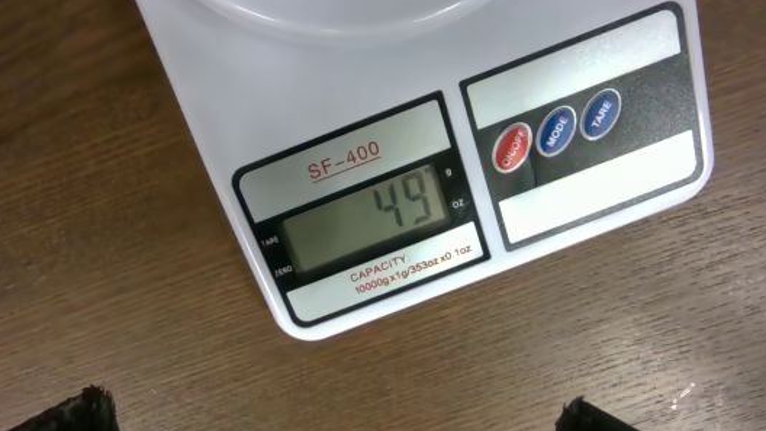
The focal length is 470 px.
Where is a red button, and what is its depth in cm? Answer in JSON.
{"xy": [512, 145], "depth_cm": 14.7}
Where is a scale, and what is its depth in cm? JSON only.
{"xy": [438, 132], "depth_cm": 14.5}
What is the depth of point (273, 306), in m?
0.16
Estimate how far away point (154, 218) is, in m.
0.17
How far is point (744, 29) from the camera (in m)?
0.16
